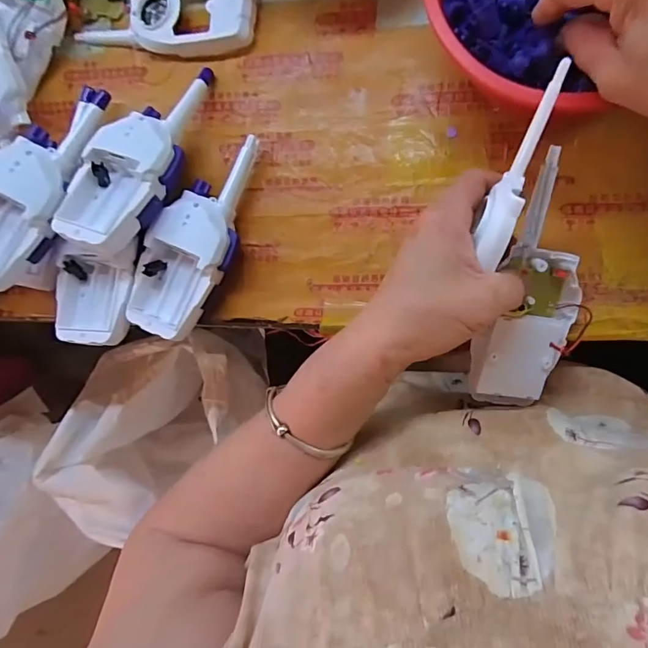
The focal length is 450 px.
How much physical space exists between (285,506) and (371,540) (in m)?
0.097

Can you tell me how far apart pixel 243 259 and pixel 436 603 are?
0.287 meters

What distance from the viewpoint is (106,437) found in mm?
603

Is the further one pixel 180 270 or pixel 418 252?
pixel 180 270

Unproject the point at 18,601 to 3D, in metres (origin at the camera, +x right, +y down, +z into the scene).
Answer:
(-0.512, 0.474, 0.811)

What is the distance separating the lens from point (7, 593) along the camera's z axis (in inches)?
31.34

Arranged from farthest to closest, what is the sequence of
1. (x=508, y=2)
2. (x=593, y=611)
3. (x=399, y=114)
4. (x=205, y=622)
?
(x=399, y=114) → (x=508, y=2) → (x=205, y=622) → (x=593, y=611)

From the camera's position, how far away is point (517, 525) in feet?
0.633

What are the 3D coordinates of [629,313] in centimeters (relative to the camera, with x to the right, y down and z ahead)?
(21.4, -0.7, 28.8)

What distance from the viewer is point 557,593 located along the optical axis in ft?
0.538

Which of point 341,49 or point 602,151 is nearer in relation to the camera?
point 602,151

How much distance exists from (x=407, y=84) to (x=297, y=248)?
0.491 ft

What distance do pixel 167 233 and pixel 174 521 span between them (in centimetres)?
20.6

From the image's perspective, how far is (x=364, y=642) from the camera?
15.9 cm

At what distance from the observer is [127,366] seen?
2.058ft

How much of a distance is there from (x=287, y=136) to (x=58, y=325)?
0.234m

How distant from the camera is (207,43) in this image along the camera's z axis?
380mm

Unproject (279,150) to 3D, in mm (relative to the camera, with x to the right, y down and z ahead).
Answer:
(-33, -139, 372)

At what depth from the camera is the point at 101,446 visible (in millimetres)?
619

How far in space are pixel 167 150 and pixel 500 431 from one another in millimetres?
310

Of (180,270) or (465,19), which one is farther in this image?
(180,270)

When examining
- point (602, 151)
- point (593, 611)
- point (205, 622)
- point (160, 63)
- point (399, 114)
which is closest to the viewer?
point (593, 611)

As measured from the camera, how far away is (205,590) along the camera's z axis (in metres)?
0.249
